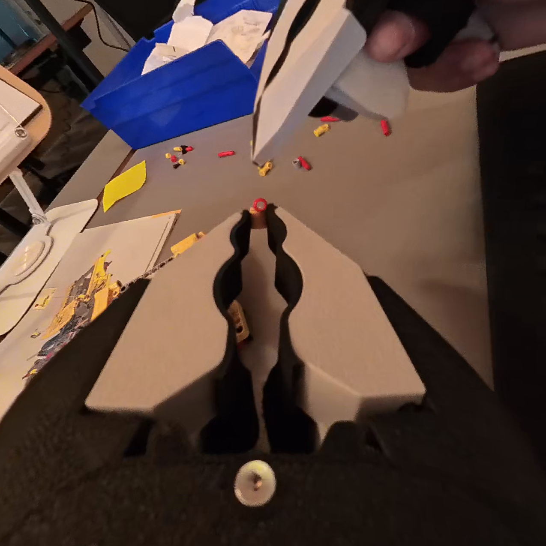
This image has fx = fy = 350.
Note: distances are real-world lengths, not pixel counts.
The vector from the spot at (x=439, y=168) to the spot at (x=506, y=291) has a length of 0.119 m.
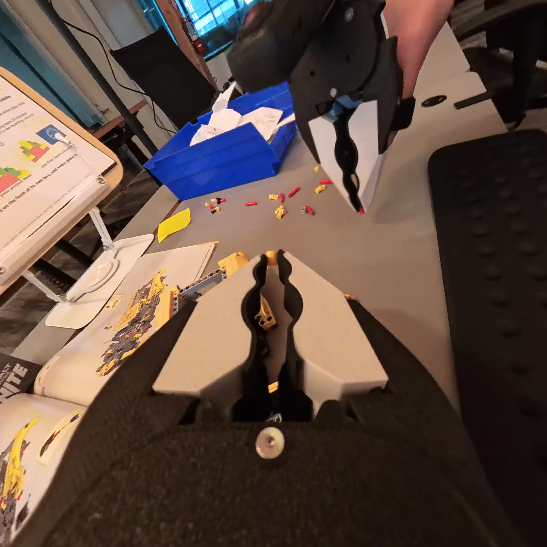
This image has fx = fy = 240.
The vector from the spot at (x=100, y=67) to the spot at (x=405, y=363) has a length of 5.494 m.
